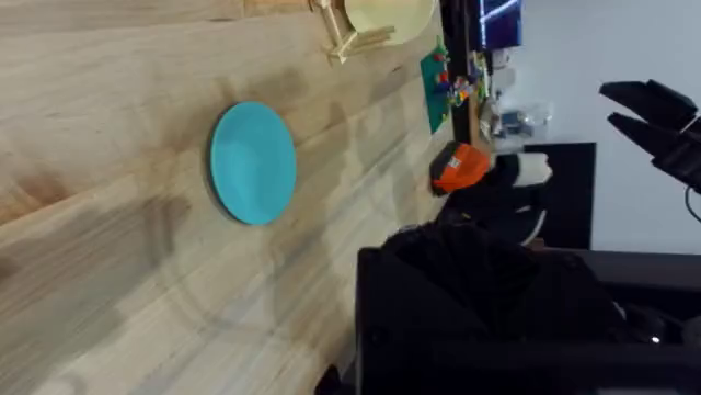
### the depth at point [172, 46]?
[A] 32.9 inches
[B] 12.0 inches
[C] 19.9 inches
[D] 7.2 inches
[B] 12.0 inches

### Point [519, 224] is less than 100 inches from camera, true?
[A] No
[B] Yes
[B] Yes

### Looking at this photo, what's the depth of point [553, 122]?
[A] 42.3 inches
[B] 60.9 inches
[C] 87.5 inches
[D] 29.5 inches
[C] 87.5 inches

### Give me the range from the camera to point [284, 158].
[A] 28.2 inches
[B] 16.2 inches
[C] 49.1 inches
[B] 16.2 inches

